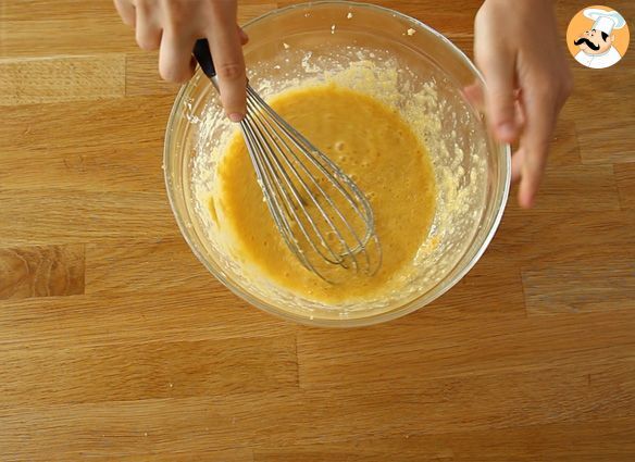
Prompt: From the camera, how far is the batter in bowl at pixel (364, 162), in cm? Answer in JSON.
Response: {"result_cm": 70.7}

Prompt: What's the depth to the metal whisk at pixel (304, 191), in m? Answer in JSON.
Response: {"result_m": 0.689}

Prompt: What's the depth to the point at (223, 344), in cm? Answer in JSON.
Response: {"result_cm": 69.2}

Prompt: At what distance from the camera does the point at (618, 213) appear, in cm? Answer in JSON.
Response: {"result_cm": 72.5}

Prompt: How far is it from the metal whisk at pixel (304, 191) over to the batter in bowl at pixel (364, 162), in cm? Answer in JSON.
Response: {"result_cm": 5.1}

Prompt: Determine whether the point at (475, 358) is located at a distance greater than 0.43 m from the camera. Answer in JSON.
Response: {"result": true}

